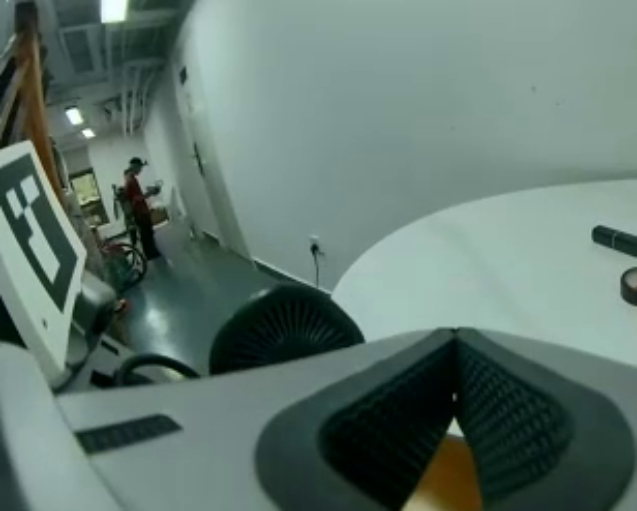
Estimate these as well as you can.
point (x=261, y=174) or point (x=183, y=216) farther away	point (x=183, y=216)
depth order point (x=325, y=27) vs point (x=240, y=92) - farther	point (x=240, y=92)
distance from camera to point (x=559, y=294) (meters)	0.27
